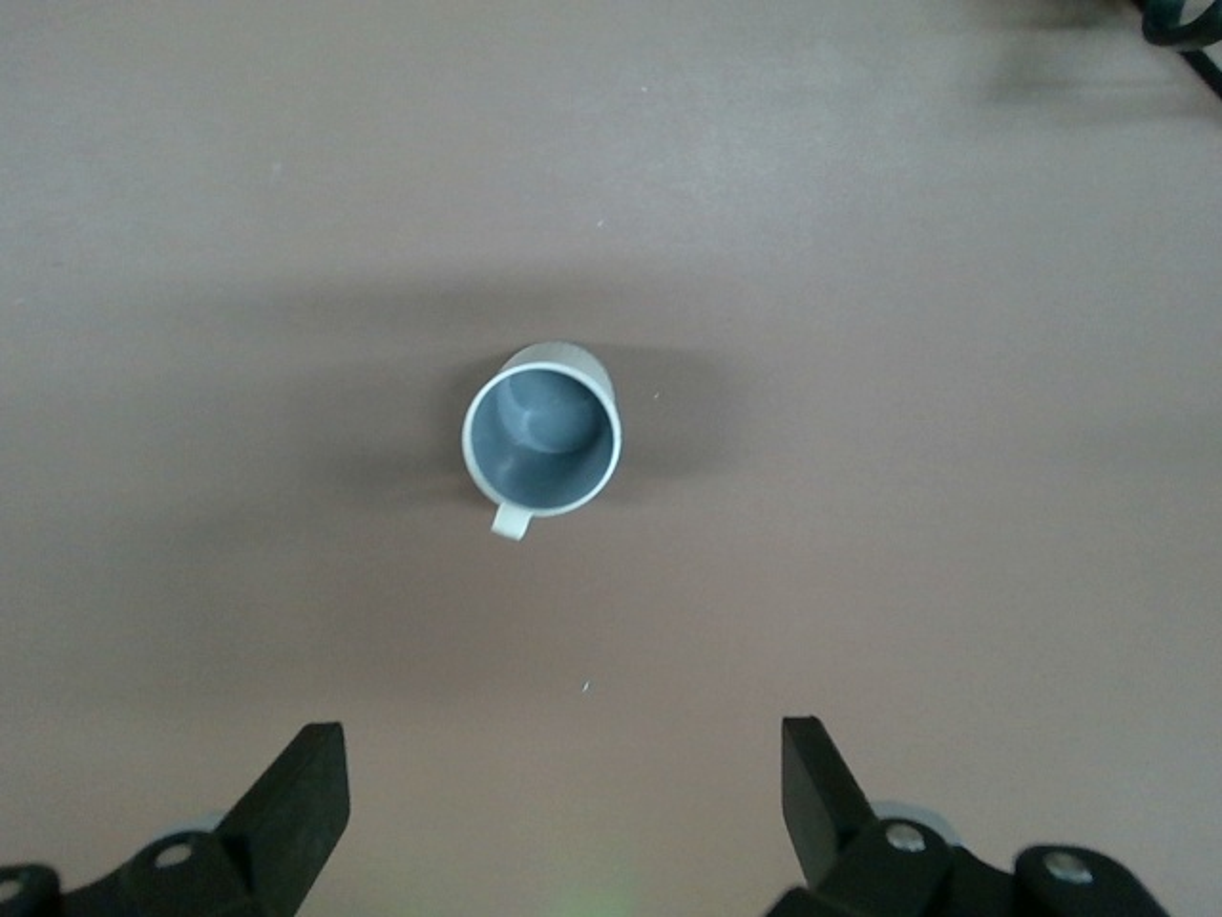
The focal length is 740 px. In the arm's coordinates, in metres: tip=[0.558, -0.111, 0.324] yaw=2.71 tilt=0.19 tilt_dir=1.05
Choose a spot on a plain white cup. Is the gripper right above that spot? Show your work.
Plain white cup: at (541, 428)
Spot straight below the gripper: (601, 405)
Error right in the picture ≈ -0.039 m
Error up in the picture ≈ -0.016 m
Picture right, in the arm's axes = (cos(yaw), sin(yaw)) = (cos(2.71), sin(2.71)) = (-0.908, 0.418)
Picture up, in the arm's axes = (-sin(yaw), cos(yaw)) = (-0.418, -0.908)
Move = error right * picture right + error up * picture up = -0.039 * (-0.908, 0.418) + (-0.016) * (-0.418, -0.908) = (0.042, -0.002) m
New position = tip + move = (0.558, -0.111) + (0.042, -0.002) = (0.600, -0.113) m
Distance to move = sqrt(0.042^2 + (-0.002)^2) = 0.042 m
Lined up (within 0.02 m)? 0.042 >= 0.02, so no
